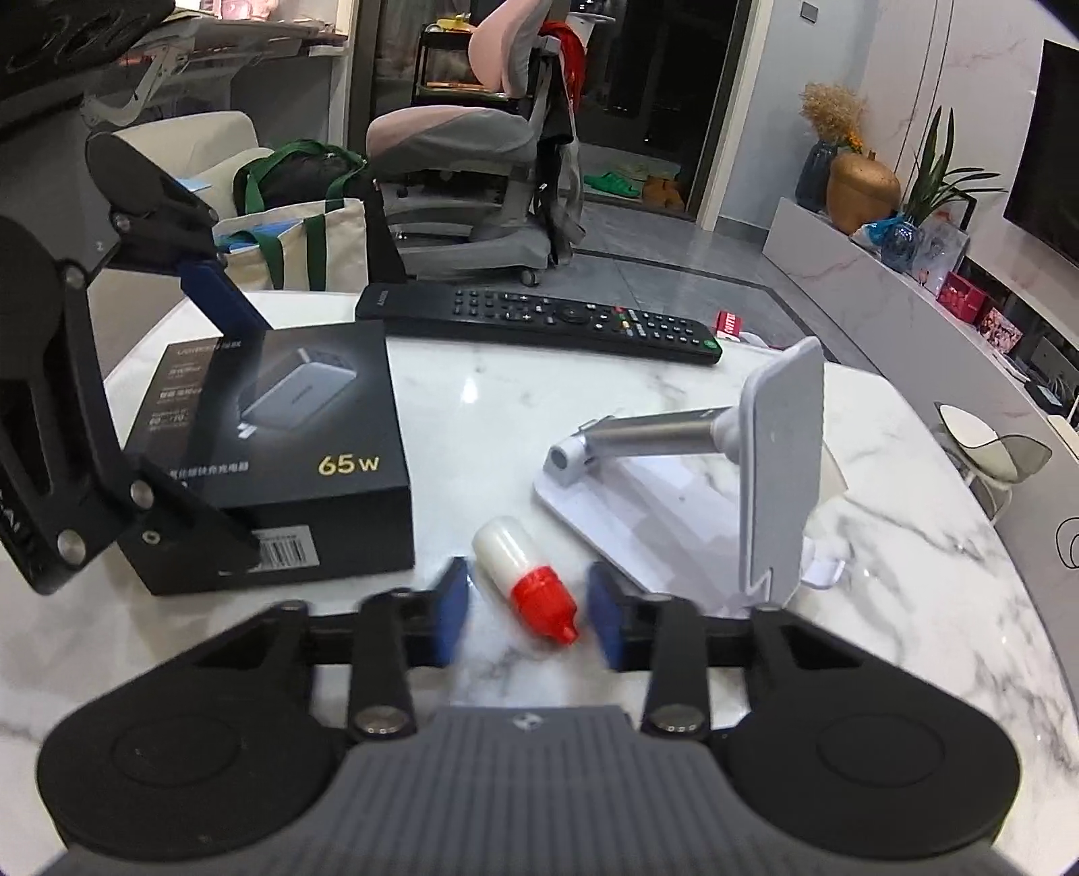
**Question:** To pick up the red cap at (541,597), how wide is it across?
**Answer:** approx. 17 mm

**Question:** For this image, determine the depth of the red cap at (541,597).
**Answer:** approx. 157 mm

**Question:** The box at (278,427) is how far from the camera?
**Answer:** approx. 154 mm

